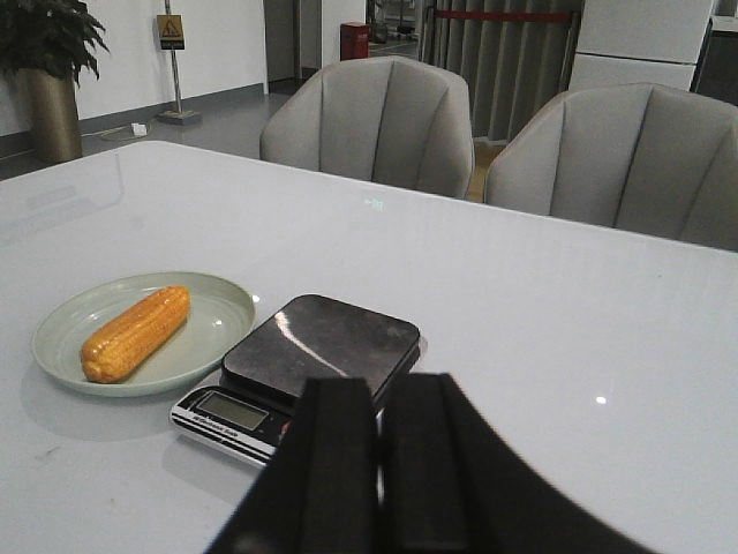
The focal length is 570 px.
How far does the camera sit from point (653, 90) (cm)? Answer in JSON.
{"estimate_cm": 108.9}
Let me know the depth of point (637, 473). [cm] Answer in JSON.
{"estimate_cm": 43.0}
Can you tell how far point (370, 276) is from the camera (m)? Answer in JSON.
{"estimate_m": 0.694}
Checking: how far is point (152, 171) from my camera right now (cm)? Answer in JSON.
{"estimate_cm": 101.8}
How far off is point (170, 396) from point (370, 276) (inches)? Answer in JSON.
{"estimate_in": 11.3}
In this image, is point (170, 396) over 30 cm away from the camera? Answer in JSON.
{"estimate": true}
